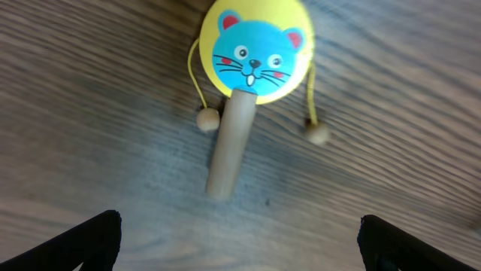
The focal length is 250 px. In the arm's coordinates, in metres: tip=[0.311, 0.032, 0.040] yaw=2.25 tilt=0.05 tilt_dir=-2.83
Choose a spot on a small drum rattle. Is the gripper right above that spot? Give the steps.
Small drum rattle: pixel (254, 41)
Going straight down, the gripper lands at: (238, 176)
Gap right in the image ≈ 0.007 m
Gap up in the image ≈ 0.064 m
Image right, in the arm's axes = (cos(yaw), sin(yaw)) = (cos(2.25), sin(2.25)) = (-0.628, 0.778)
Image up, in the arm's axes = (-sin(yaw), cos(yaw)) = (-0.778, -0.628)
Move = gap right · image right + gap up · image up = 0.007 · (-0.628, 0.778) + 0.064 · (-0.778, -0.628) = (-0.054, -0.035) m
Target = tip + move = (0.311, 0.032) + (-0.054, -0.035) = (0.257, -0.003) m
Distance to move = √((-0.054)² + (-0.035)²) = 0.064 m
Lined up (within 0.02 m)? 0.064 ≥ 0.02, so no
